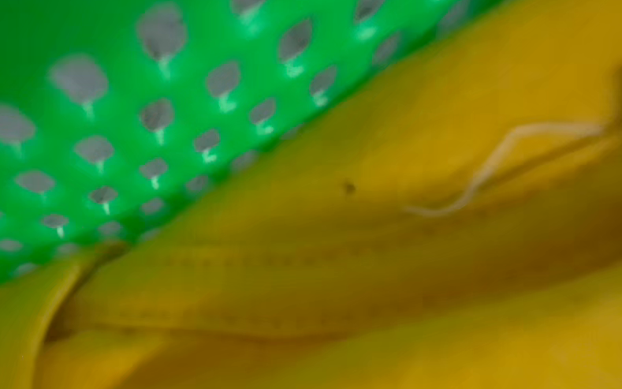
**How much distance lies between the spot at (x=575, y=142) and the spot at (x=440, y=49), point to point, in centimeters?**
Approximately 2.1 centimeters.

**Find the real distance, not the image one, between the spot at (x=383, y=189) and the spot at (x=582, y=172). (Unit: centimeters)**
Approximately 2.5 centimeters.

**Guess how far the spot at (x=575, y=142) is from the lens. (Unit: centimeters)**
Approximately 8.7 centimeters.

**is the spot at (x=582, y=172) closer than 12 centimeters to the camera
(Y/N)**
Y.

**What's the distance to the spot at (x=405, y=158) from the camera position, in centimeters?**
Approximately 8.5 centimeters.

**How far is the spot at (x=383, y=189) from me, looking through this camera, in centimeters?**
Approximately 8.6 centimeters.

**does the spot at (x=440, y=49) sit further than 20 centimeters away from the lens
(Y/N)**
N.

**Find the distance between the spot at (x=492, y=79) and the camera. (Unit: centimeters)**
Approximately 8.5 centimeters.

